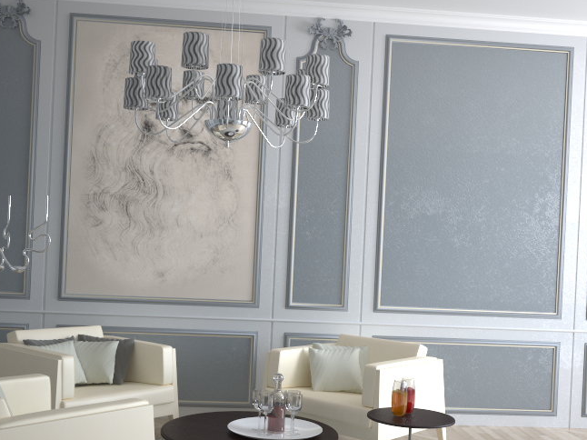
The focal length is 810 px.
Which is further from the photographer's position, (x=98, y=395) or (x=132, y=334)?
(x=132, y=334)

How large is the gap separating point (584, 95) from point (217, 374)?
10.2 feet

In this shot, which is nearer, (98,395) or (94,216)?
(98,395)

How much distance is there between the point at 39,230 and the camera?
203 inches

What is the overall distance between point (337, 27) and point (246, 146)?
3.26 feet

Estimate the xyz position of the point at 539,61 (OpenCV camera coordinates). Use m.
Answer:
(1.66, -1.07, 5.48)

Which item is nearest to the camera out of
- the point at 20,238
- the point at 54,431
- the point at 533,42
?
the point at 54,431

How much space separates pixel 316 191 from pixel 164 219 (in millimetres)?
1015

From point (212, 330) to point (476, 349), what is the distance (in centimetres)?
178

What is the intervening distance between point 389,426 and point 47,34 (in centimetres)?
323

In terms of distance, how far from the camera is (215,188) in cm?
526

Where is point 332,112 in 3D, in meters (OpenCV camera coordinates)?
(0.25, -0.71, 5.35)

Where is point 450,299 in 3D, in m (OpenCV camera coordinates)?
(1.05, 0.53, 5.39)

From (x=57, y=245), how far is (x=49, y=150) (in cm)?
61

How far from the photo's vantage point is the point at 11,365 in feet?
14.0

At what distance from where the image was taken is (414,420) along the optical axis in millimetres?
3704

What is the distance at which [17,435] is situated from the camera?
2.62 m

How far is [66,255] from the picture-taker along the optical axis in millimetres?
5177

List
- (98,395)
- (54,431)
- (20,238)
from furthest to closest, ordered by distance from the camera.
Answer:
(20,238) > (98,395) > (54,431)

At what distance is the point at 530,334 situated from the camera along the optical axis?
544 cm

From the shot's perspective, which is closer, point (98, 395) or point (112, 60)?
point (98, 395)

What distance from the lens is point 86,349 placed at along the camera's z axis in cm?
460

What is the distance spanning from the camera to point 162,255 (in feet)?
17.1
